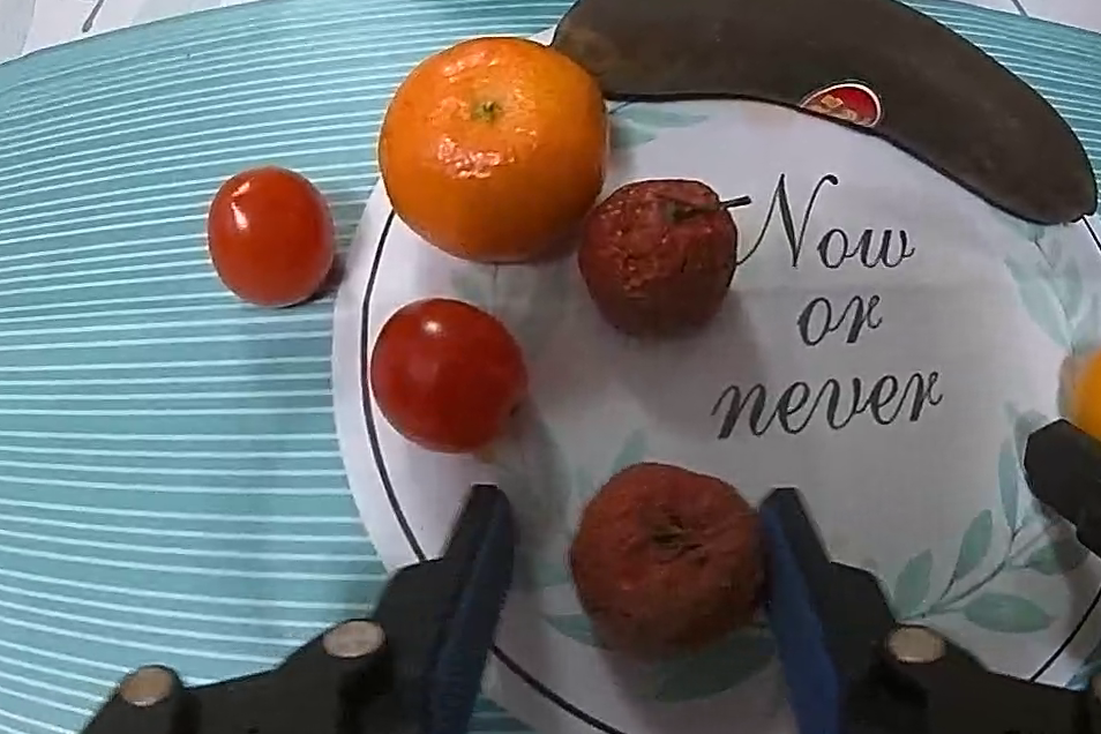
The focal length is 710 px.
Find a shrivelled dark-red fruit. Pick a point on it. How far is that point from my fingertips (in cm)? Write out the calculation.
Where the fingertips would meet: at (622, 515), depth ≈ 13.1 cm
Shrivelled dark-red fruit: at (668, 559), depth ≈ 10.2 cm
Ahead = object depth − fingertip depth = 10.2 − 13.1 = -2.9 cm
Right of the fingertips ≈ 0.7 cm
Down from the fingertips ≈ -0.1 cm
Straight-line distance = √(ahead² + right² + down²) = √((-2.9)² + 0.7² + (-0.1)²) = 3.0 cm
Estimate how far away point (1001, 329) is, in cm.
15.4
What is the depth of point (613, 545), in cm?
10.5
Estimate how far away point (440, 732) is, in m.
0.069
